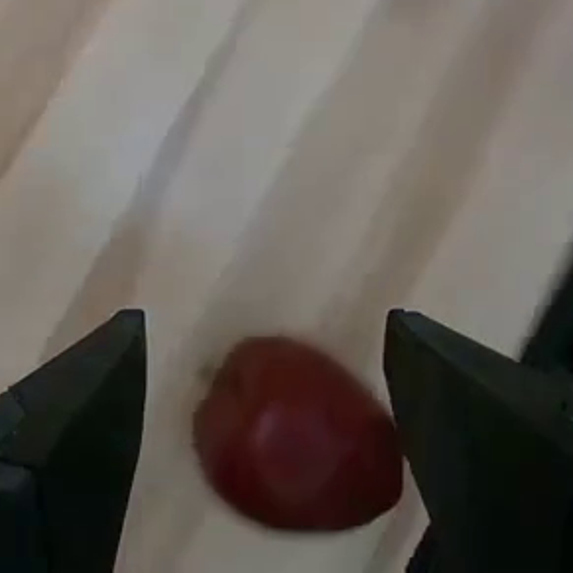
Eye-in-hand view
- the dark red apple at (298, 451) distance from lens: 8.0 in.
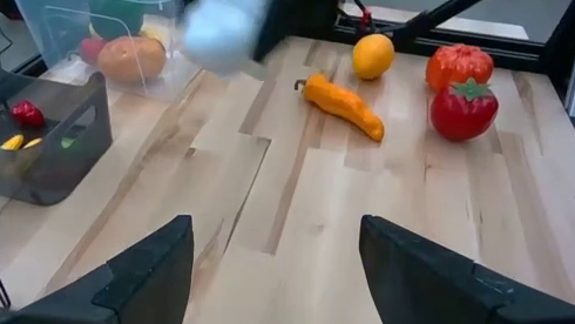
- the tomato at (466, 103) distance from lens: 16.5 in.
